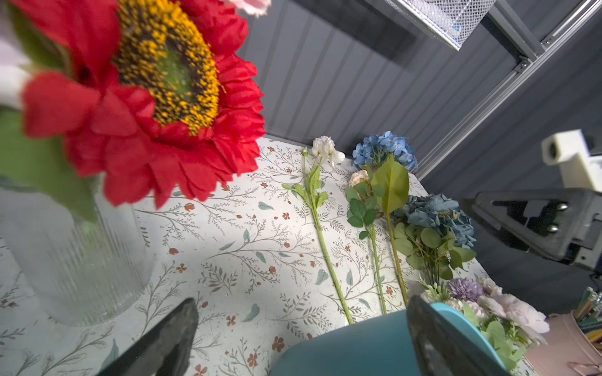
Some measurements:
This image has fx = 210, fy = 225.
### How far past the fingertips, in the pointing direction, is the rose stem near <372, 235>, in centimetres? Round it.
32 cm

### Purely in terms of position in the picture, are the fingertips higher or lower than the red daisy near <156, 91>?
lower

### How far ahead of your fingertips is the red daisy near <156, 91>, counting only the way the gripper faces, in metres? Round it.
0.02 m

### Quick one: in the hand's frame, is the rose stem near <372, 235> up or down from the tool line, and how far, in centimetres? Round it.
22 cm down

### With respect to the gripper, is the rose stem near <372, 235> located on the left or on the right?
right

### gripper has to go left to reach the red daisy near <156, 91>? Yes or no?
yes

